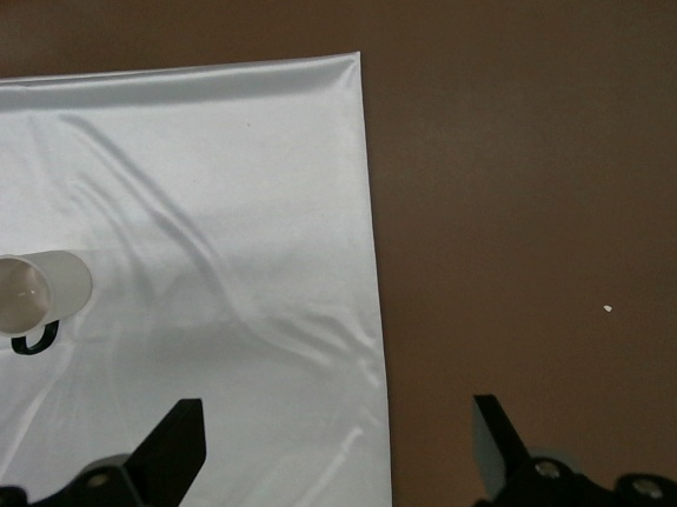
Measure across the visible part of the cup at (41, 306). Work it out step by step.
Physical span ≈ 12.1 cm
Edges: (41, 253), (41, 351)
Span in the image = 351 − 253 = 98 px
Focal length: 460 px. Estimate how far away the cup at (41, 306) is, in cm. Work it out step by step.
Distance = focal length × physical span / span in the image = 460 × 12.1 / 98 = 56.8 cm
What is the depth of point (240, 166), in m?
0.58
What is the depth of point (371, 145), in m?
0.58
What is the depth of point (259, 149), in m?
0.58
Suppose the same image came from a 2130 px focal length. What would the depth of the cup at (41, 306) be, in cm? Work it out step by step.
Distance = focal length × physical span / span in the image = 2130 × 12.1 / 98 = 263.0 cm
